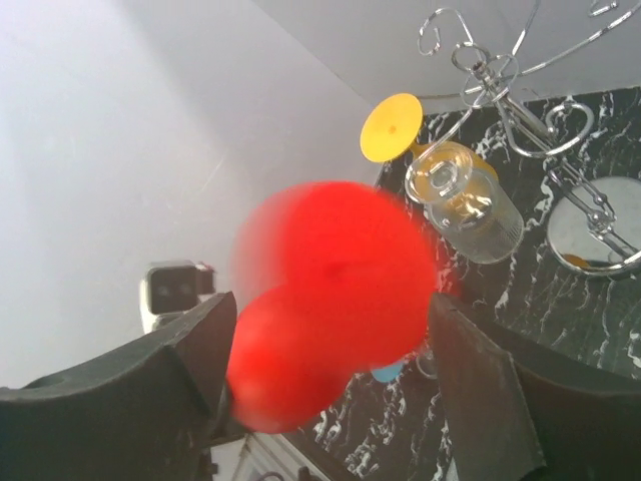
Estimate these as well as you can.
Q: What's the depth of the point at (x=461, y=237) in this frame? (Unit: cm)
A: It's roughly 38.9cm from the lens.
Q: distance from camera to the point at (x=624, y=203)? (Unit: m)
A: I'd say 0.537m.
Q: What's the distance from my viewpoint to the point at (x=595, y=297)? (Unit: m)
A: Roughly 0.540m from the viewpoint.
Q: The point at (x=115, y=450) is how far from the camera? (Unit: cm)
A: Roughly 7.0cm from the viewpoint.
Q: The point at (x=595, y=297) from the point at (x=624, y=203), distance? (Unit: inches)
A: 4.9in
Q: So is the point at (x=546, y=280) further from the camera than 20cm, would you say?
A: yep
